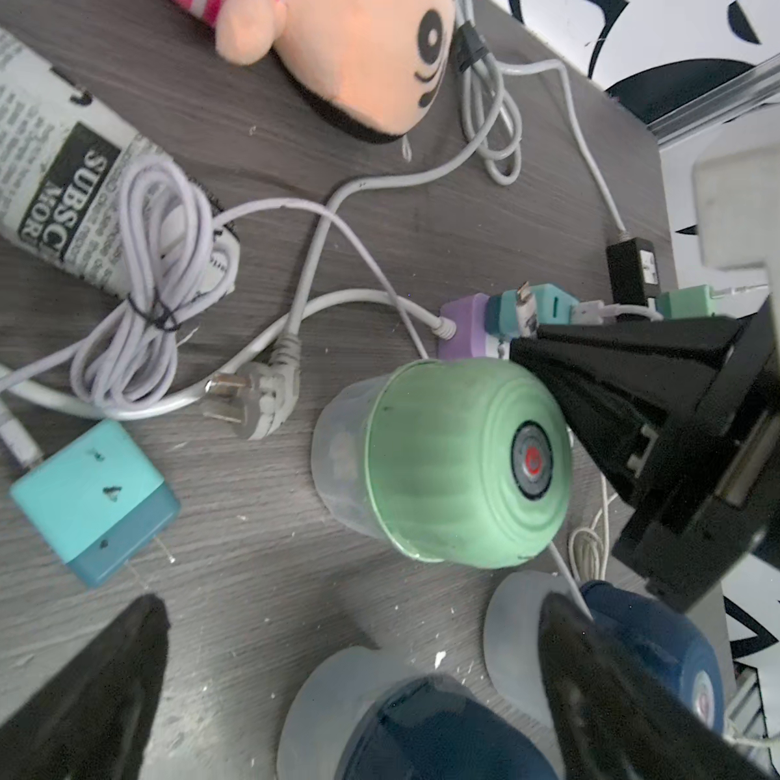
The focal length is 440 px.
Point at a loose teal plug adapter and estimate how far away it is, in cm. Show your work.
Location: (96, 498)
Edge pixels: (58, 452), (138, 550)
Size in pixels = sqrt((138 - 58)^2 + (550 - 452)^2) = 127 px
True size ≈ 4.4 cm
Depth = focal length * true size / size in pixels = 440 * 4.4 / 127 = 15.2 cm
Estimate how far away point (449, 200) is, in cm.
34.6
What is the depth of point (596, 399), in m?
0.173
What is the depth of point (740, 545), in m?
0.129
